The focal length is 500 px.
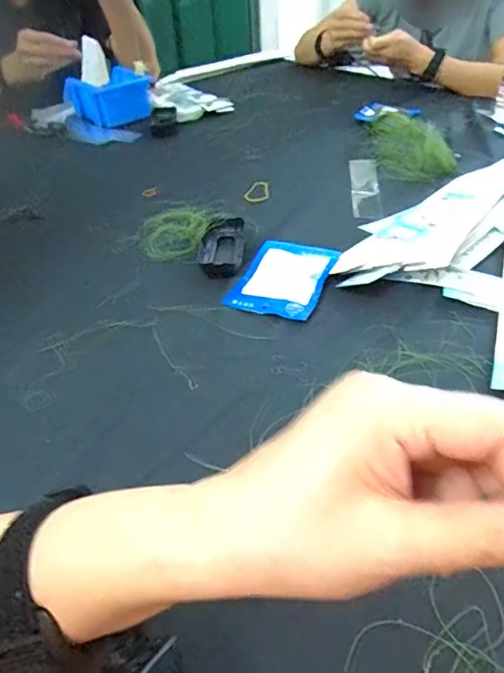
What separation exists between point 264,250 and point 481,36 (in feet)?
2.637

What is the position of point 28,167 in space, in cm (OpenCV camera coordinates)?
(-36.7, -27.8, 81.9)

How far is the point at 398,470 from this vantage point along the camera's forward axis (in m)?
0.163

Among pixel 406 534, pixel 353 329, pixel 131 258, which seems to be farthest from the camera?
pixel 131 258

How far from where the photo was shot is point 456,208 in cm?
61.0

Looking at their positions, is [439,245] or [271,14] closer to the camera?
[439,245]

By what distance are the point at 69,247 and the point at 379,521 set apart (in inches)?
29.18

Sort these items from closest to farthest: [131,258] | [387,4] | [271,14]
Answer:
[131,258]
[387,4]
[271,14]

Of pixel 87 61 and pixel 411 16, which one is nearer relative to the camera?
pixel 411 16

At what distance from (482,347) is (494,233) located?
198 millimetres

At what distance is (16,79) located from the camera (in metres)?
0.861

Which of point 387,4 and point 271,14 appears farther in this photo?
point 271,14

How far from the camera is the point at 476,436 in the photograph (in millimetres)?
159

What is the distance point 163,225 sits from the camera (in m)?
0.641

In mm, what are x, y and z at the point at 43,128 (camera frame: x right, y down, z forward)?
(-376, -376, 898)

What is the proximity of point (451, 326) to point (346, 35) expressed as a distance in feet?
2.524

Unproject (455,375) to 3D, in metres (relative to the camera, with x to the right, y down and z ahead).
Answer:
(0.181, 0.035, 0.443)

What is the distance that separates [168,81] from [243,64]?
0.221 metres

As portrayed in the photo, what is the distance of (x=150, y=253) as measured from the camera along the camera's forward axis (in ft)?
1.962

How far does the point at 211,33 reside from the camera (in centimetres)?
212.5

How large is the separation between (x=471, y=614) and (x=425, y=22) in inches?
47.38

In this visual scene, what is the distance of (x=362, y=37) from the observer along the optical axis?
0.964 meters

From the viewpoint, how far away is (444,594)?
1.018ft
